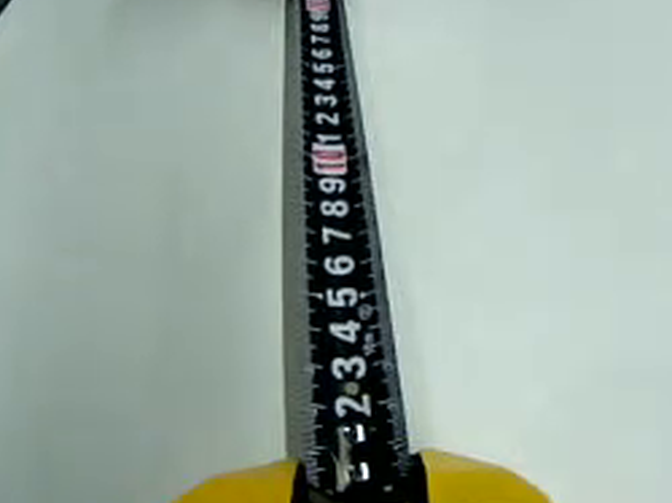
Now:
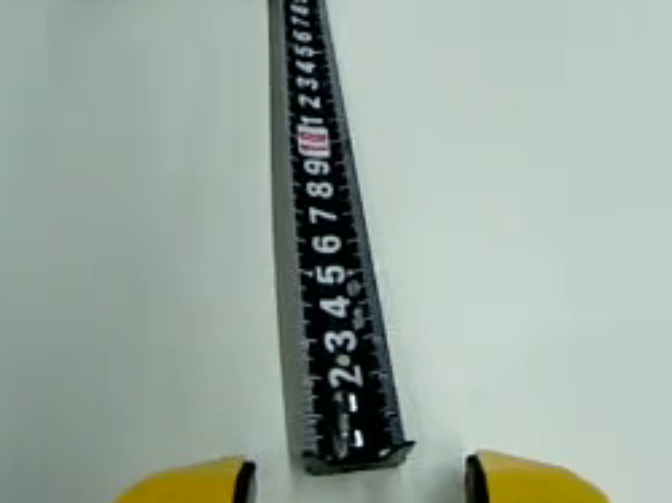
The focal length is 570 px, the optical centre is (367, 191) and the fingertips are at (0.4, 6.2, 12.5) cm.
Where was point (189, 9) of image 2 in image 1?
[210, 39]
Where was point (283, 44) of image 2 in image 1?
[300, 64]
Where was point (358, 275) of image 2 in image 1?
[371, 298]
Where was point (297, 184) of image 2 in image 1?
[309, 203]
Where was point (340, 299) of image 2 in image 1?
[350, 324]
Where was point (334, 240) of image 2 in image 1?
[347, 261]
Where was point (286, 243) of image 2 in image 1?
[294, 264]
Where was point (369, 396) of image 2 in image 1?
[377, 427]
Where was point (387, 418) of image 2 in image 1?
[395, 451]
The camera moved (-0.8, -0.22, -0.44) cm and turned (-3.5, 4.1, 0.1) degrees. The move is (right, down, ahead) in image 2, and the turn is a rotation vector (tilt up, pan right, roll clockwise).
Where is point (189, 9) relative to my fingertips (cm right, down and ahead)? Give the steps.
Same point in image 1: (210, 39)
Lens distortion: too large to triangulate
Estimated depth ≈ 24.7 cm
Right of the camera ≈ -8.3 cm
Down from the camera ≈ -8.5 cm
Offset = (right, down, depth) - fingertips = (-8.3, -8.5, 24.7) - (0.4, 6.2, 12.5) = (-8.7, -14.7, 12.2) cm
Would the fingertips close on that exact spot? no
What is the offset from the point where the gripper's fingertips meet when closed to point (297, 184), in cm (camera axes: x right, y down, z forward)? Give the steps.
Same point in image 1: (309, 203)
Lens distortion: small
Without the rotation = (309, 203) rotated by (3.5, -4.1, -0.1) degrees = (267, 168)
Disparity in x = 267 - 297 = -30 px
Pixels from centre = 267 - 367 = -100 px
Depth = (focal length * move right - pixels from centre * move ahead) / disparity = (570 * (-0.8) - (-100) * (-0.44)) / (-30) = (-456 - 44) / (-30) = -500 / (-30) = 16.7 cm
Right of the camera = (x - centre x) * depth / focal length = (297 - 367) * 16.7 / 570 = -2.1 cm
Down from the camera = (y - centre y) * depth / focal length = (184 - 191) * 16.7 / 570 = -0.2 cm
Offset = (right, down, depth) - fingertips = (-2.1, -0.2, 16.7) - (0.4, 6.2, 12.5) = (-2.5, -6.4, 4.2) cm
Would the fingertips close on that exact spot? no
